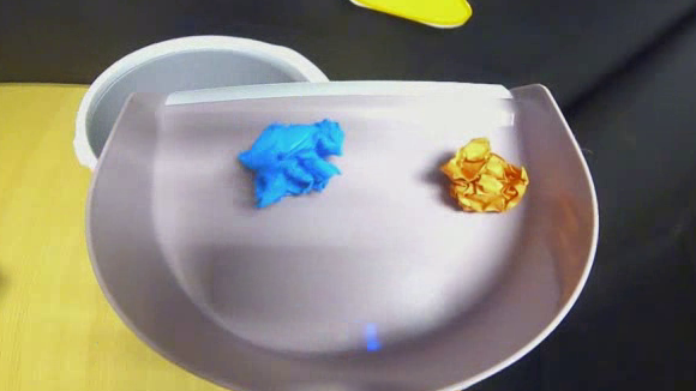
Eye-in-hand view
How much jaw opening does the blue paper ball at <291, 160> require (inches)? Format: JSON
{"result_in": 1.9}
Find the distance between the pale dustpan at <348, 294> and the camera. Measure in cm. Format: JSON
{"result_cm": 16.7}
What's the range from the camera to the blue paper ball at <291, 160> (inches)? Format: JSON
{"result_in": 6.9}
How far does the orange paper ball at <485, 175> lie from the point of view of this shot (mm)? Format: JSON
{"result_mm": 172}
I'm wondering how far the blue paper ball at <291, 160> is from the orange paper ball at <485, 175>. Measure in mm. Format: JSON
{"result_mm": 91}
